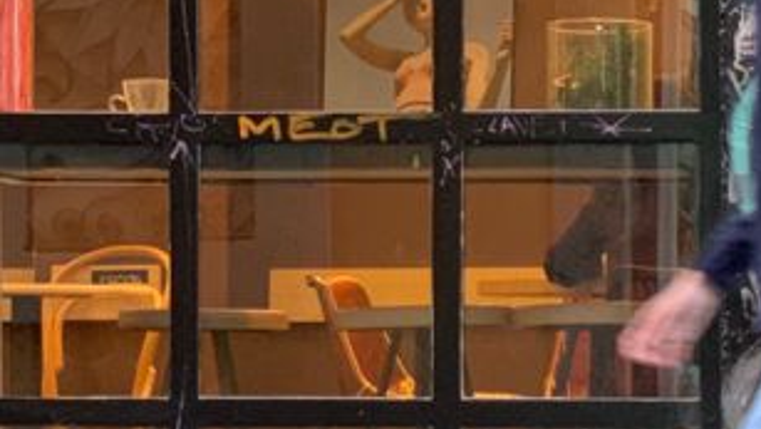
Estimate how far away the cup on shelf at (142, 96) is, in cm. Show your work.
Edge pixels: (108, 97), (169, 97)
Physical size: about 13.0 cm
Size in the image = 169 - 108 = 61 px
Focal length: about 3020 px
Depth = focal length * physical size / size in the image = 3020 * 13.0 / 61 = 643.6 cm
